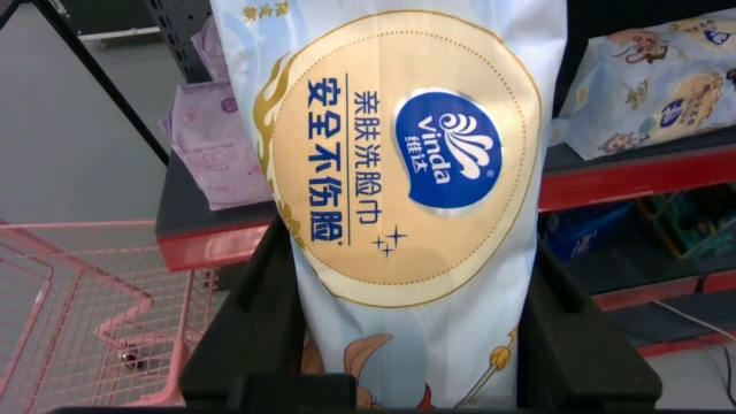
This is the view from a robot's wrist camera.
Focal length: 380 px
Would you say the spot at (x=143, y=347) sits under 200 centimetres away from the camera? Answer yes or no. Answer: Yes
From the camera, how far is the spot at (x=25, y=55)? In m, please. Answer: Around 2.31 metres
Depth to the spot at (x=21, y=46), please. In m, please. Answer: Around 2.38 metres
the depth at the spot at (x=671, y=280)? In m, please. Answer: Around 0.76 metres
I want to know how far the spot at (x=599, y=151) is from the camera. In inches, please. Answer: Around 15 inches
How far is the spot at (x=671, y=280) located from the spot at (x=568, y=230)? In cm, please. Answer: Around 28 centimetres
